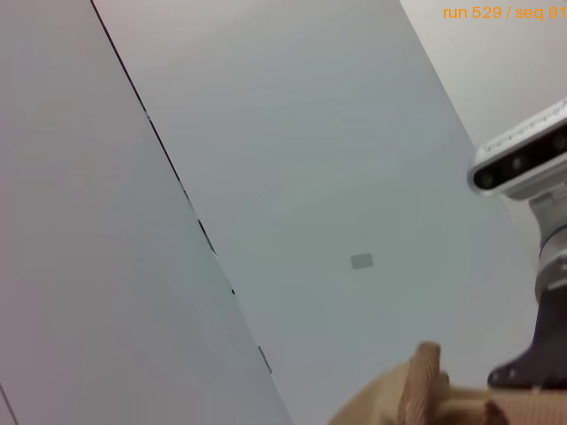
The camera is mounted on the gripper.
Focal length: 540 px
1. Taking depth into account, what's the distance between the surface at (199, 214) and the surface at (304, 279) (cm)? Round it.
19
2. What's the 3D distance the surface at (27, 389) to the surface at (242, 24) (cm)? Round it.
57
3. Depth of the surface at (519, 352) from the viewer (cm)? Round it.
74
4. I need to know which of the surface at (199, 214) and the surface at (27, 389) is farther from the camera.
surface at (199, 214)
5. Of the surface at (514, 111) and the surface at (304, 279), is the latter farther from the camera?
Nope.
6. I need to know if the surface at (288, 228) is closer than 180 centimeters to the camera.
Yep.
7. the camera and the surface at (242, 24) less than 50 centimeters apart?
Nope.
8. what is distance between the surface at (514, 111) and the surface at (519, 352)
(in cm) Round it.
54
